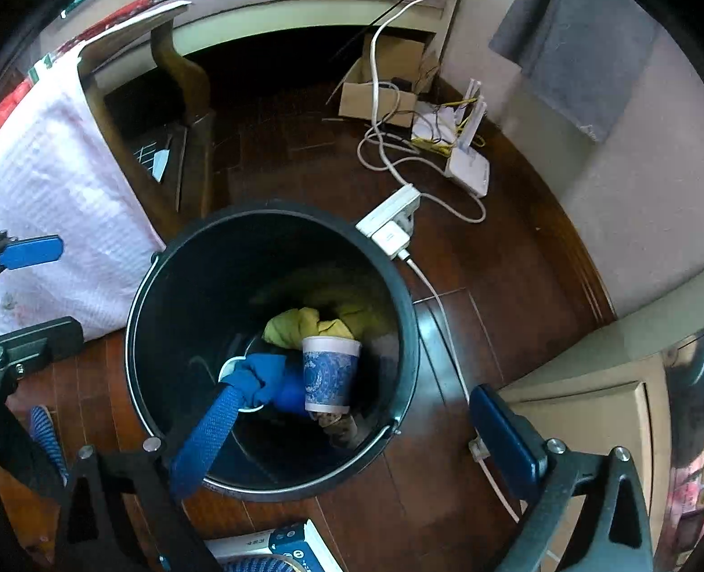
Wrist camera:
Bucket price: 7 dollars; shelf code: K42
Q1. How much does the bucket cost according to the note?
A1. 7 dollars

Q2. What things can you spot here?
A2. There is a dark bucket, a blue and white cup, a yellowish crumpled item, white cables, a white device with antennas, a cardboard box and a grey cloth.

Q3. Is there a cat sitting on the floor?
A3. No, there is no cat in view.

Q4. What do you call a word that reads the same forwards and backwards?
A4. A palindrome

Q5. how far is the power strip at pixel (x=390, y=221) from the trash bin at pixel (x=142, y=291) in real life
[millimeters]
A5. 384mm

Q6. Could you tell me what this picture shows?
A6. A gripper with blue-padded fingers reaches into a dark bucket holding a patterned paper cup and other items, on a dark wooden floor with cables and a cardboard box nearby.

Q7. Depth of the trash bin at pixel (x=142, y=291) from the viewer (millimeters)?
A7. 197mm

